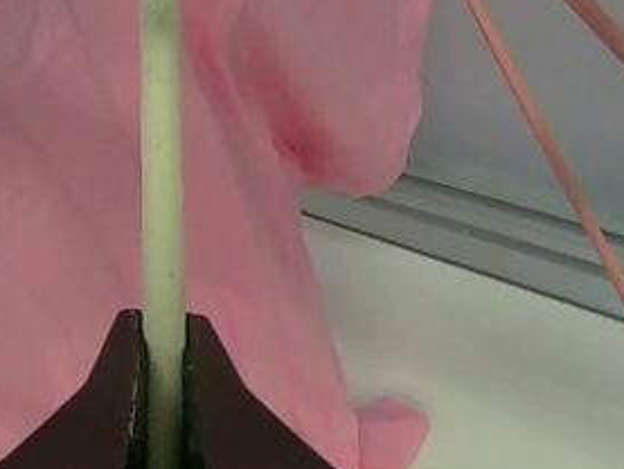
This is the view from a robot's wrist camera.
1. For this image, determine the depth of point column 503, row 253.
622mm.
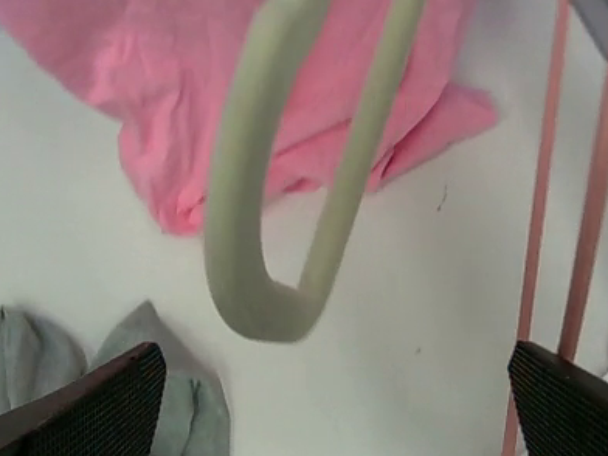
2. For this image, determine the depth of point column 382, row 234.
520mm.
